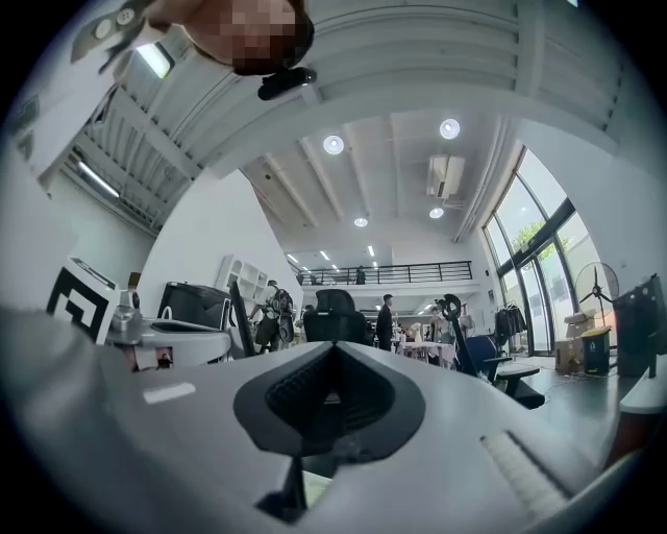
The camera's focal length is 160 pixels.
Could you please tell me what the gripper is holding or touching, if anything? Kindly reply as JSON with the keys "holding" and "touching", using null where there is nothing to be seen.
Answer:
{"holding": null, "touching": null}
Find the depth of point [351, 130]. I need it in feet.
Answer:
11.9ft
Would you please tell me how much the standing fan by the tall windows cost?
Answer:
I'm afraid I can't tell the fan's price from a photo.
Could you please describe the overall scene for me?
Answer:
This is a wide fisheye view of a bright, high-ceilinged indoor space with white walls, round ceiling lights and a railed upper level at the back. A person in dark clothes stands near the middle, with a black high-backed chair close by and various equipment around the room. Tall windows let in daylight on the right, near a standing fan and some boxes, and part of a person with a blurred face appears at the top edge.
